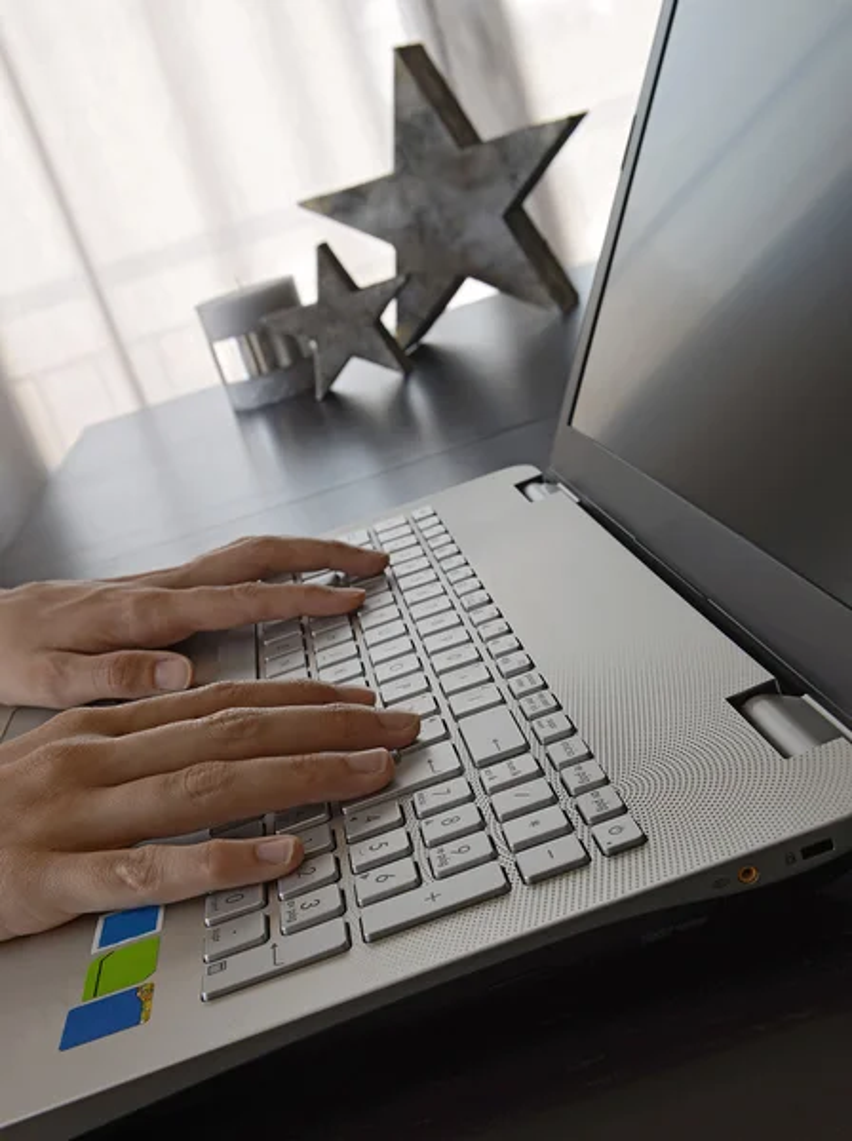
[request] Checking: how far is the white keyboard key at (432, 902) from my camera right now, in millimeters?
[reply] Depth: 436 mm.
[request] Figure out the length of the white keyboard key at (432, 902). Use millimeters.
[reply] It's 37 mm long.
